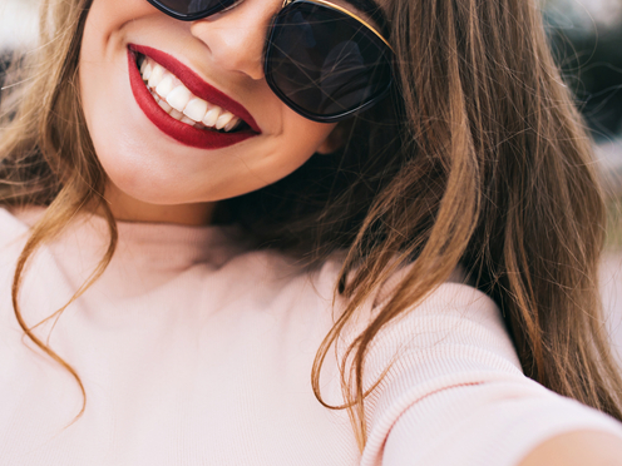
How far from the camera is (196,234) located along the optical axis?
143 cm

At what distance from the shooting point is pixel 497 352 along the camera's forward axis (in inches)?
42.3

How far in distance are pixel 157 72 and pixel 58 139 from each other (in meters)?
0.31

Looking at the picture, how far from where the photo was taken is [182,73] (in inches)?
47.2

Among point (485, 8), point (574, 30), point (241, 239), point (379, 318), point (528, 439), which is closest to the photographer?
point (528, 439)

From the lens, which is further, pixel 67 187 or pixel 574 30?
pixel 574 30

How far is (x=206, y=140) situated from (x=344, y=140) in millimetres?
381

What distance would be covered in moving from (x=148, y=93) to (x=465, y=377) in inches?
25.6

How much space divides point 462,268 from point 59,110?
79 centimetres

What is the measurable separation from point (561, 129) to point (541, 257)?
9.6 inches

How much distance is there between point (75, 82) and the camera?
1.38 metres

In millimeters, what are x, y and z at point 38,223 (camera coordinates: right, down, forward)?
(-473, -16, 1269)

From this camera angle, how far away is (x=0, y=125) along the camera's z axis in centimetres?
181

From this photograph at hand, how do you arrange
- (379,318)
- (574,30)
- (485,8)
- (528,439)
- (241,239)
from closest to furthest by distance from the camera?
(528,439), (379,318), (485,8), (241,239), (574,30)

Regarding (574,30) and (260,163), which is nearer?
(260,163)

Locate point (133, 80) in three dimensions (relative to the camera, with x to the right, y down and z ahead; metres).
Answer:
(-0.29, -0.25, 1.21)

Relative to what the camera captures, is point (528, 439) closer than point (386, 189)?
Yes

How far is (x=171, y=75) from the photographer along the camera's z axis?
121cm

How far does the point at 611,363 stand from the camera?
144cm

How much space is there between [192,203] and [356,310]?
1.49 ft

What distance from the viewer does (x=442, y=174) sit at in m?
1.38

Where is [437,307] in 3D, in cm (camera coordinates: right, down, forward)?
(18, 11, 115)

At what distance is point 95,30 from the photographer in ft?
4.13
